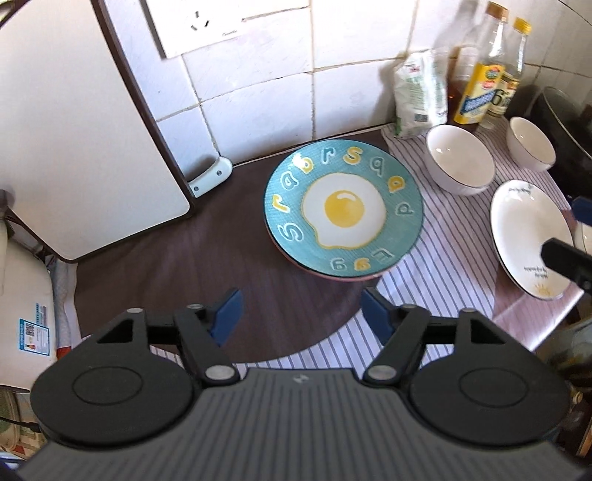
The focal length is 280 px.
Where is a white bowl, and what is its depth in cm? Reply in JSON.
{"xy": [459, 162], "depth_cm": 37.4}
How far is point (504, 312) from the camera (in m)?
0.29
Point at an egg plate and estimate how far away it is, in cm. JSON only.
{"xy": [344, 207], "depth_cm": 35.4}
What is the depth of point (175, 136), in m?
0.33
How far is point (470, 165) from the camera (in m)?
0.36
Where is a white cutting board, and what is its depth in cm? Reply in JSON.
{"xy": [85, 171], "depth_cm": 25.2}
